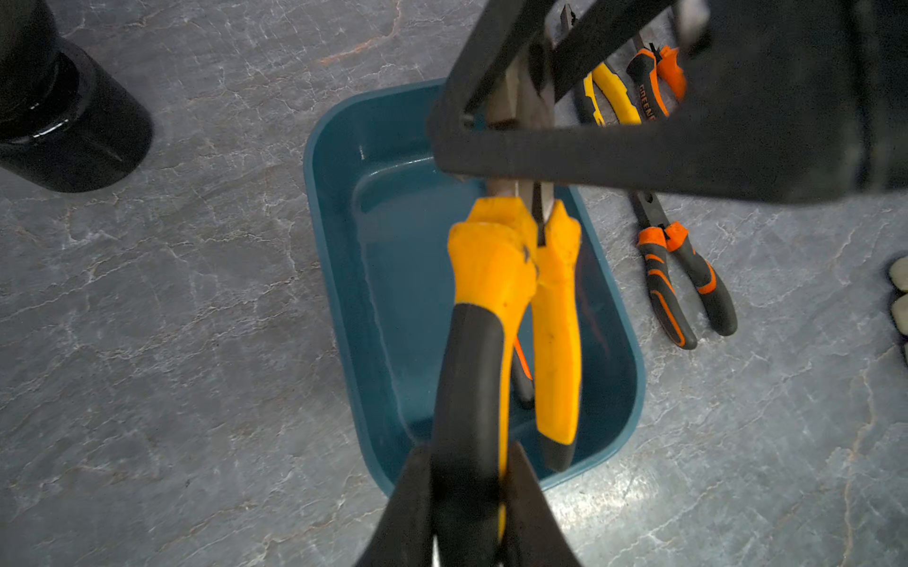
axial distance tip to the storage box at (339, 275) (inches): 4
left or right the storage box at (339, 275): left
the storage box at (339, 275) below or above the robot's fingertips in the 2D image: above
